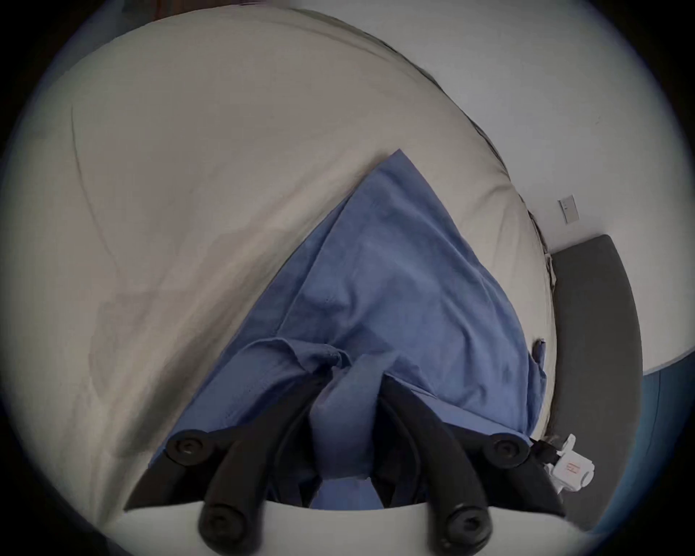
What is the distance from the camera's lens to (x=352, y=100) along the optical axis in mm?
173

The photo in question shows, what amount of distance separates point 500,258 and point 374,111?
0.272 metres

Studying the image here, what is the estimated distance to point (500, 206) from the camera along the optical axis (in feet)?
1.194

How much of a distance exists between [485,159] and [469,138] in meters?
0.085

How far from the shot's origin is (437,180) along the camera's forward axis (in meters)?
0.206

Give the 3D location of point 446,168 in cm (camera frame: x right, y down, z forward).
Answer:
(13.4, -15.1, 23.4)

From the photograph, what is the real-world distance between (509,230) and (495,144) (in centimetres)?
72.9

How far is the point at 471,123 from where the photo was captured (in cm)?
66.3

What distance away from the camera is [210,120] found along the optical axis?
9.9 cm

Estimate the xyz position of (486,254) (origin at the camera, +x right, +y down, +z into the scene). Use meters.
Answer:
(0.180, -0.031, 0.228)

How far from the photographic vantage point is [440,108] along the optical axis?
1.272 feet

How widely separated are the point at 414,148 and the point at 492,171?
444 mm

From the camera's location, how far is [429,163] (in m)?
0.210

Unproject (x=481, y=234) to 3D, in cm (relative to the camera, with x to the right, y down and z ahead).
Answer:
(18.0, -5.9, 23.7)

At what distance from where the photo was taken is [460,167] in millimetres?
272

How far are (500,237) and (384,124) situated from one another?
0.871 feet

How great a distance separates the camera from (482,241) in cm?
23.2
